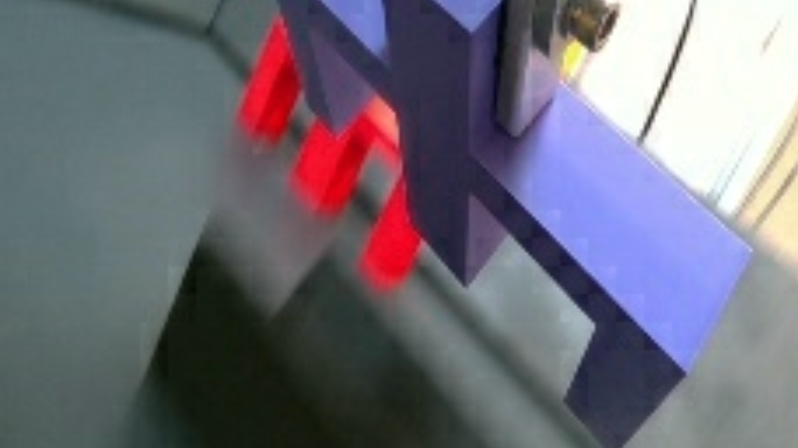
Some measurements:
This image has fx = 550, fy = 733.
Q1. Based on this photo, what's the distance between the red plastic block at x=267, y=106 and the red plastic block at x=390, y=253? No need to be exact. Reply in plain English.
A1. Taking depth into account, the red plastic block at x=267, y=106 and the red plastic block at x=390, y=253 are 131mm apart.

